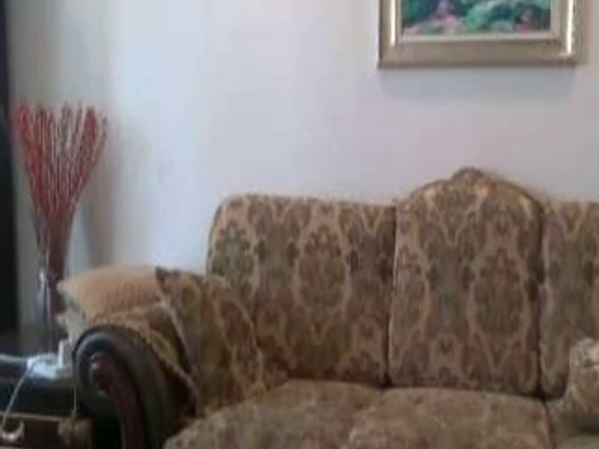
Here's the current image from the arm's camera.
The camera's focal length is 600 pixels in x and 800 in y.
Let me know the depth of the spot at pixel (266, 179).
Its depth is about 8.7 ft.
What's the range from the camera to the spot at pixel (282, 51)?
I'd say 8.6 ft.
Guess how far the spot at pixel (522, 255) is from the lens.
The spot at pixel (522, 255) sits about 6.6 ft away.
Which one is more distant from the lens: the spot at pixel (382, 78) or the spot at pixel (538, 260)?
Looks like the spot at pixel (382, 78).
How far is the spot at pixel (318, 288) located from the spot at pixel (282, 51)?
Roughly 2.7 ft.
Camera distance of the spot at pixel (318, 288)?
About 7.3 ft.
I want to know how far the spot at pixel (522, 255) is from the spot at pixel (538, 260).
Around 0.2 ft, point to point.
